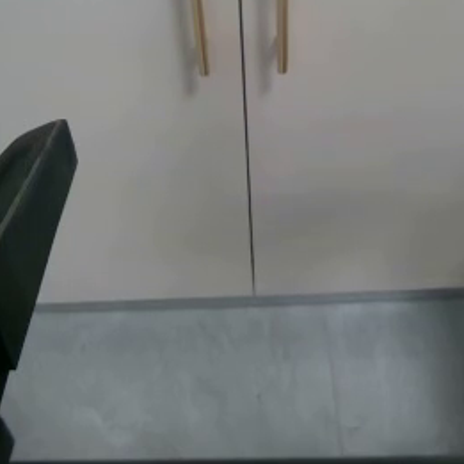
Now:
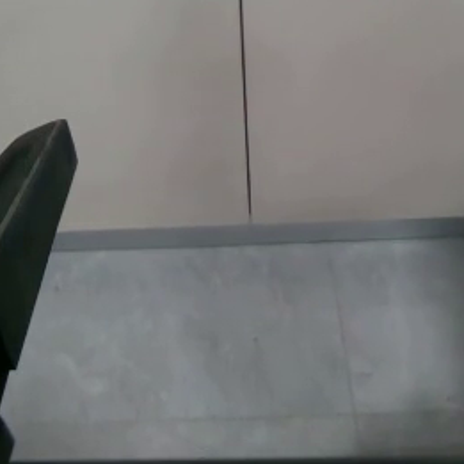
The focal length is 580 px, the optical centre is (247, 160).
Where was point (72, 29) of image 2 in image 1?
[104, 156]
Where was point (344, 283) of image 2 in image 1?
[336, 342]
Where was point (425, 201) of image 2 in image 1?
[406, 276]
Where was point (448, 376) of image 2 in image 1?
[425, 429]
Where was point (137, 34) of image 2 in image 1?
[159, 159]
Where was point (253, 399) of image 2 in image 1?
[256, 450]
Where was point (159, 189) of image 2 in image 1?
[174, 270]
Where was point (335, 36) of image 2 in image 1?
[324, 158]
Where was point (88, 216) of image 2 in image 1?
[112, 290]
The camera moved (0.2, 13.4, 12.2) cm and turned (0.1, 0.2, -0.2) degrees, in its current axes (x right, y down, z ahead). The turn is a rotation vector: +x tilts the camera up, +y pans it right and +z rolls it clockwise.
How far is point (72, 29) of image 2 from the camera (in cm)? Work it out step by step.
Match in image 1: (104, 156)
Lens distortion: small
Without the rotation = (104, 156) rotated by (-0.1, -0.2, 0.2) degrees = (102, 157)
Parallax in y = 157 - 29 = 128 px
Pixels from centre = 157 - 160 = -3 px
Depth = (focal length * move down - pixels from centre * move ahead) / parallax = (580 * 13.4 - (-3) * 12.2) / 128 = (7772 - (-36.6)) / 128 = 7808.6 / 128 = 61.0 cm
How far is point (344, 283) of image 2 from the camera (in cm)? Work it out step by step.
Match in image 1: (336, 342)
Lens distortion: small
Without the rotation = (336, 342) rotated by (-0.1, -0.2, 0.2) degrees = (333, 343)
Parallax in y = 343 - 283 = 60 px
Pixels from centre = 343 - 160 = 183 px
Depth = (focal length * move down - pixels from centre * move ahead) / parallax = (580 * 13.4 - 183 * 12.2) / 60 = (7772 - 2232.6) / 60 = 5539.4 / 60 = 92.3 cm
